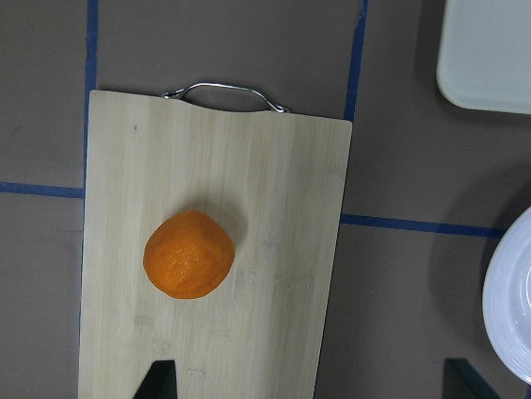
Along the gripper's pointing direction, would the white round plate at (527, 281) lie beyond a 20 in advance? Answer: No.
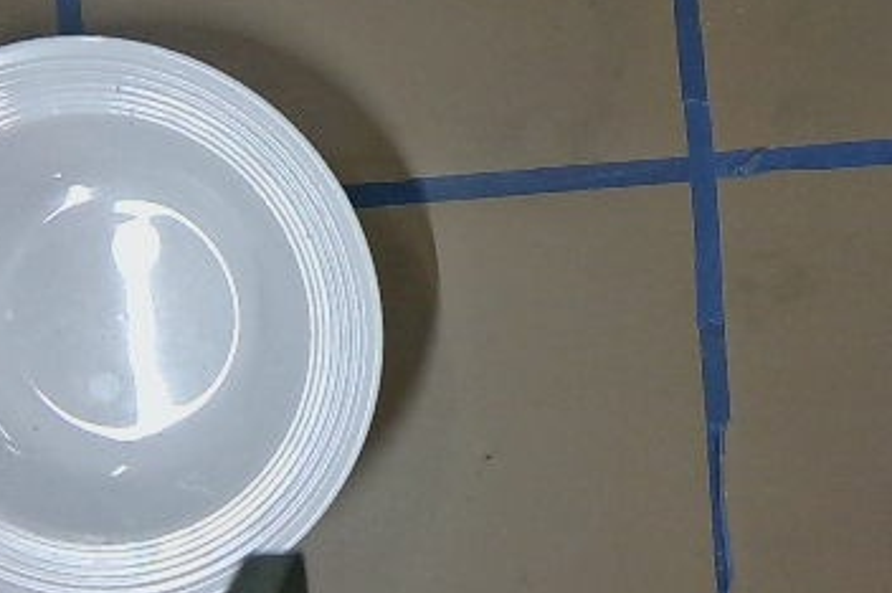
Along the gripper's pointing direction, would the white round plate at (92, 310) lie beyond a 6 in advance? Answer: Yes.
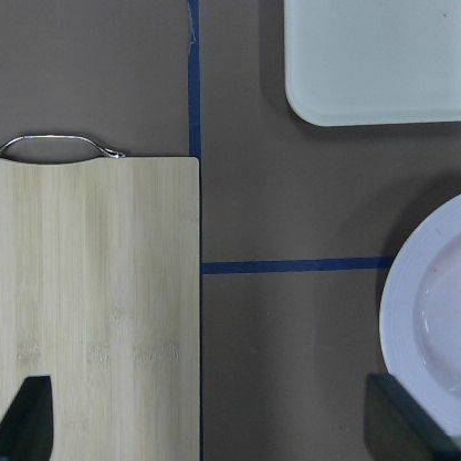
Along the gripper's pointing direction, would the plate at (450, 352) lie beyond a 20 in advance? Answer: No.
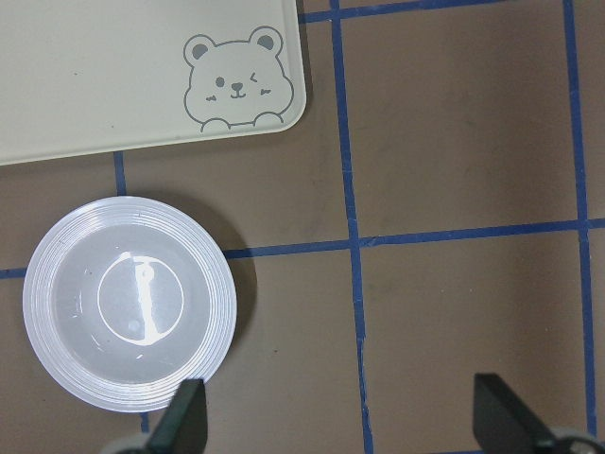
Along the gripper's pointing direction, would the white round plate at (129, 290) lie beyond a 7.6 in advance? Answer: Yes.
